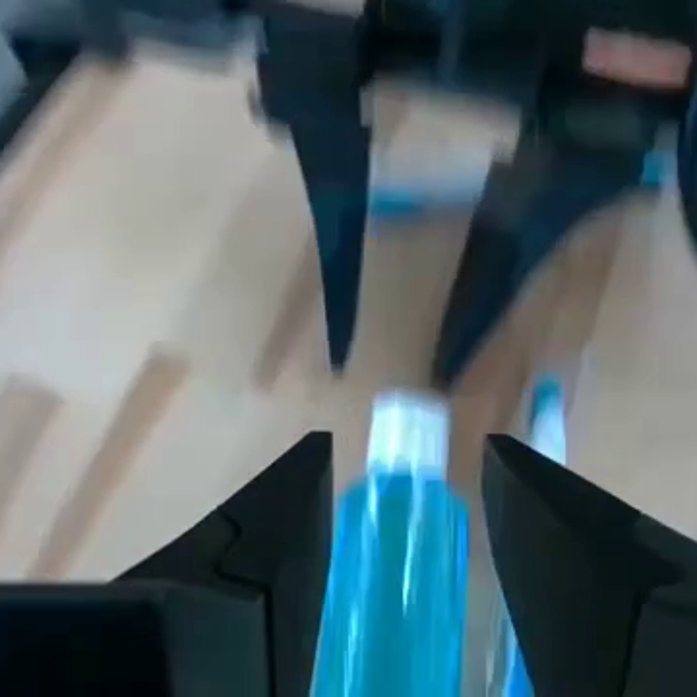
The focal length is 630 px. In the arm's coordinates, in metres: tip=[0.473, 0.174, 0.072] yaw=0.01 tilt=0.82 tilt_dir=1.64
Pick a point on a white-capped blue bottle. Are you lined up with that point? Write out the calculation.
White-capped blue bottle: pixel (393, 606)
Spot straight below the gripper: (404, 523)
Offset right in the picture ≈ -0.003 m
Offset up in the picture ≈ -0.020 m
Picture right, in the arm's axes = (cos(yaw), sin(yaw)) = (cos(0.01), sin(0.01)) = (1.000, 0.010)
Picture up, in the arm's axes = (-sin(yaw), cos(yaw)) = (-0.010, 1.000)
Move = offset right · picture right + offset up · picture up = -0.003 · (1.000, 0.010) + (-0.020) · (-0.010, 1.000) = (-0.003, -0.020) m
New position = tip + move = (0.473, 0.174) + (-0.003, -0.020) = (0.470, 0.154) m
Length of the move = √((-0.003)² + (-0.020)²) = 0.02022 m
Lined up (within 0.02 m)? 0.02022 ≥ 0.02, so no
